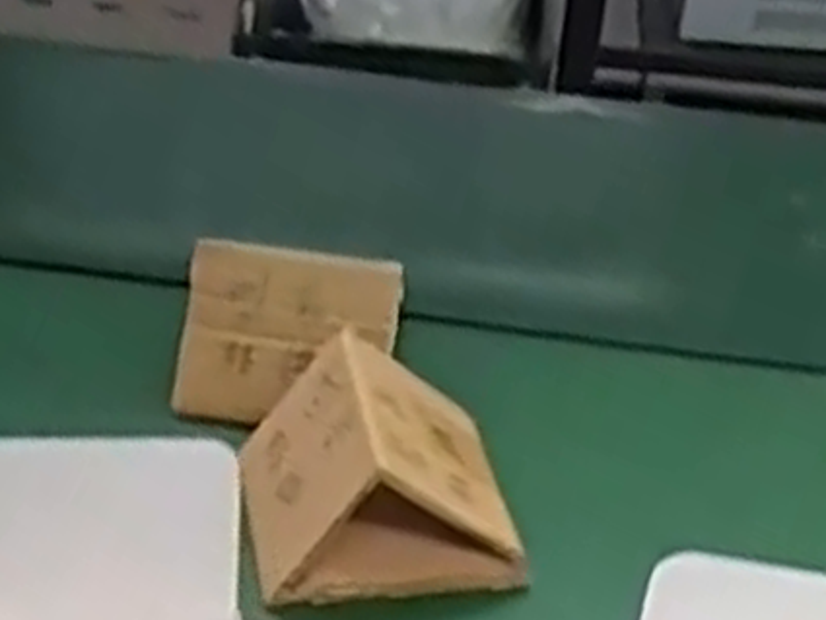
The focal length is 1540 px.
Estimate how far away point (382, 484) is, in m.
0.635
